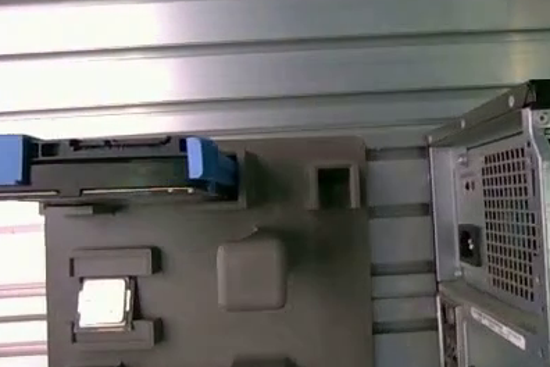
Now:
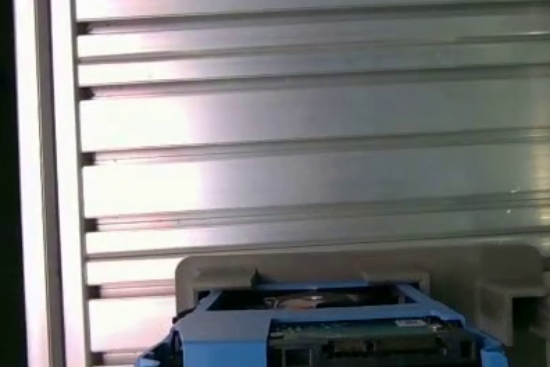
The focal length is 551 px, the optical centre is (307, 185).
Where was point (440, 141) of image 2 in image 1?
[279, 47]
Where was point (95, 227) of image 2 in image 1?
out of view
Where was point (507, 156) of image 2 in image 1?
[338, 60]
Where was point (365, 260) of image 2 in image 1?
hidden
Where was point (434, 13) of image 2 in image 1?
out of view
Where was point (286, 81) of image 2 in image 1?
out of view
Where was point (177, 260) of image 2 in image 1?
hidden
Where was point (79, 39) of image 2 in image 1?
out of view
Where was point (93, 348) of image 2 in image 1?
out of view
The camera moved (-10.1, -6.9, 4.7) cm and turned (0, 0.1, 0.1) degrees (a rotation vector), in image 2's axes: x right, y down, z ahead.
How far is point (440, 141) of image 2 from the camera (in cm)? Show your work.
Match in image 1: (279, 47)
Lens distortion: small
Corrected for the turn = (279, 47) rotated by (0, -0.1, -0.1) degrees = (278, 47)
Disparity in x = 278 - 440 = -162 px
Pixels from centre = 278 - 307 = -29 px
Depth = (focal length * move right - pixels from centre * move ahead) / disparity = (551 * (-10.1) - (-29) * 4.7) / (-162) = (-5565.1 - (-136.3)) / (-162) = -5428.8 / (-162) = 33.5 cm
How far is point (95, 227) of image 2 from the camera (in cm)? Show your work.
Match in image 1: out of view, so can't triangulate
Depth by eye: about 32.9 cm
